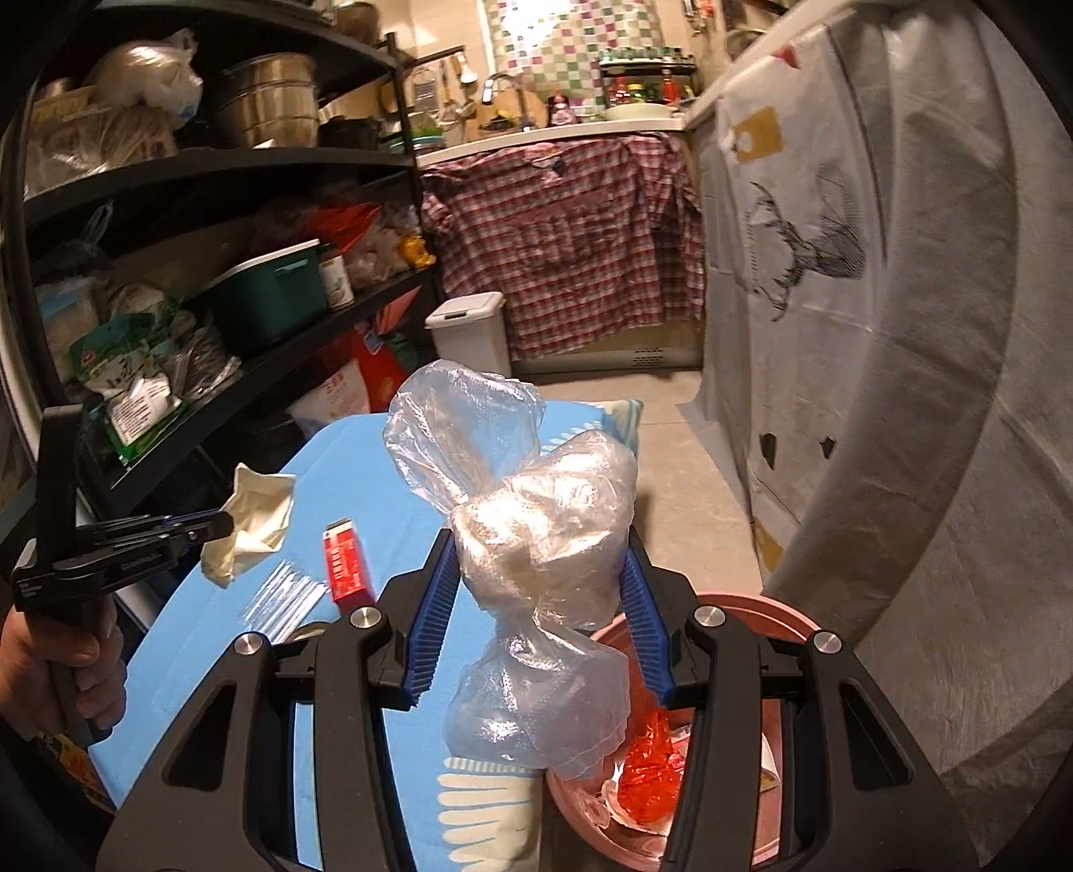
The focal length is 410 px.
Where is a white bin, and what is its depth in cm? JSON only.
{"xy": [467, 328], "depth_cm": 108.5}
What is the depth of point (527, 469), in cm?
12.2
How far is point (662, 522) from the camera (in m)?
0.79
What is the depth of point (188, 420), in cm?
40.2
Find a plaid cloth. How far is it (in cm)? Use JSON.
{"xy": [587, 231], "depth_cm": 109.0}
